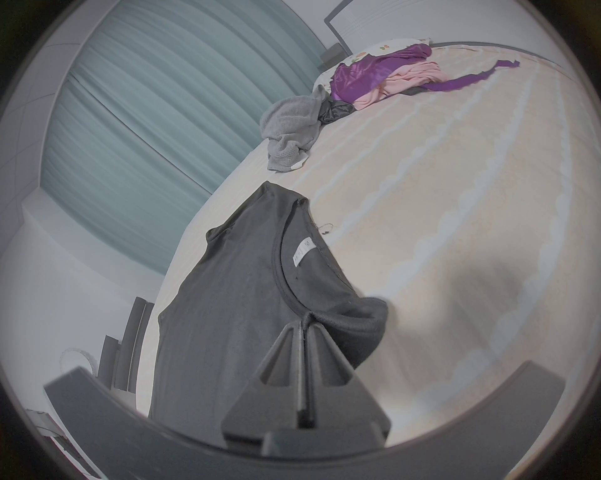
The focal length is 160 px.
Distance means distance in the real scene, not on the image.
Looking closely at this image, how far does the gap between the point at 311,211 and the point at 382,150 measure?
0.419ft

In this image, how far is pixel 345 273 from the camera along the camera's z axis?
0.445 feet

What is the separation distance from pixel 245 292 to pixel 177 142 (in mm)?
1633

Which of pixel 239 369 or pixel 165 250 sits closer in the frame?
pixel 239 369

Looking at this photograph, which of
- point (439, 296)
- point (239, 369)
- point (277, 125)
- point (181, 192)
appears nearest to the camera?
point (439, 296)

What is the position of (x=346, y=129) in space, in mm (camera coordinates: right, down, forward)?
(95, -226, 286)

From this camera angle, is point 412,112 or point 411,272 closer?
point 411,272

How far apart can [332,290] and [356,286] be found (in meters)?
0.02

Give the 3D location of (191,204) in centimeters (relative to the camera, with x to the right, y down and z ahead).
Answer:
(-114.4, -37.1, 148.6)

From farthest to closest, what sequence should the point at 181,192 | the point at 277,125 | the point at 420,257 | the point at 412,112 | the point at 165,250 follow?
the point at 165,250 → the point at 181,192 → the point at 277,125 → the point at 412,112 → the point at 420,257

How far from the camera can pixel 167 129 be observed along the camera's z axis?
3.200 feet

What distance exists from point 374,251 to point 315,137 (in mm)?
349

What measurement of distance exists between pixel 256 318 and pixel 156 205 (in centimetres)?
196.6

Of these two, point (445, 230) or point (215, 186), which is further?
point (215, 186)

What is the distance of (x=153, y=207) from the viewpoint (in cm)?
136.6

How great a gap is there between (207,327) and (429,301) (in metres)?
0.28

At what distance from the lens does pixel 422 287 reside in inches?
3.59

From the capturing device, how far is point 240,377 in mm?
132

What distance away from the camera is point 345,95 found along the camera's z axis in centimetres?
29.8

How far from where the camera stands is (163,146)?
1.05 m

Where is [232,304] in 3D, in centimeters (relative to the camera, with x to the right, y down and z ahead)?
(-9.4, 9.0, 20.5)

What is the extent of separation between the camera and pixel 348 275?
13.3 centimetres

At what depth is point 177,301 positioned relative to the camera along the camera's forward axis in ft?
1.24
